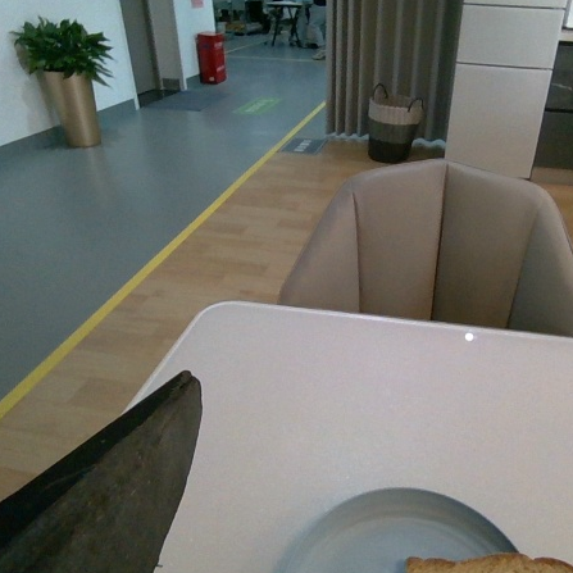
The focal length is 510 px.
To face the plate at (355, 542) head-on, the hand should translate 14 millimeters to the left and 337 millimeters down.
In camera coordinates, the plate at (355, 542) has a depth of 434 millimeters.
